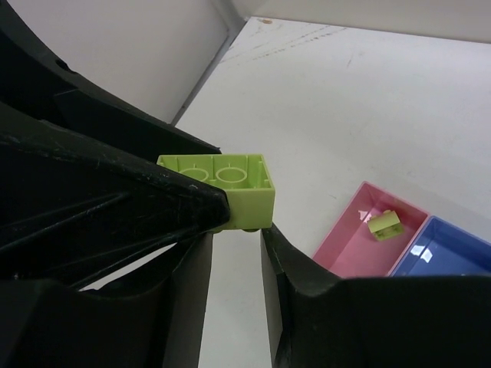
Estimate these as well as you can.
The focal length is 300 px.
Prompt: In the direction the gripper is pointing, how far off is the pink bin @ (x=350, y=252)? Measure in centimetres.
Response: 9.6 centimetres.

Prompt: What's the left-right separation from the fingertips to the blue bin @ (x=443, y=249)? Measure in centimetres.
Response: 21.9 centimetres to the right.

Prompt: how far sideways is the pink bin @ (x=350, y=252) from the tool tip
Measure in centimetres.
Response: 13.4 centimetres to the right.

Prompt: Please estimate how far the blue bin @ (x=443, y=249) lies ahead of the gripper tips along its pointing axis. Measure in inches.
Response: 2.9 inches.

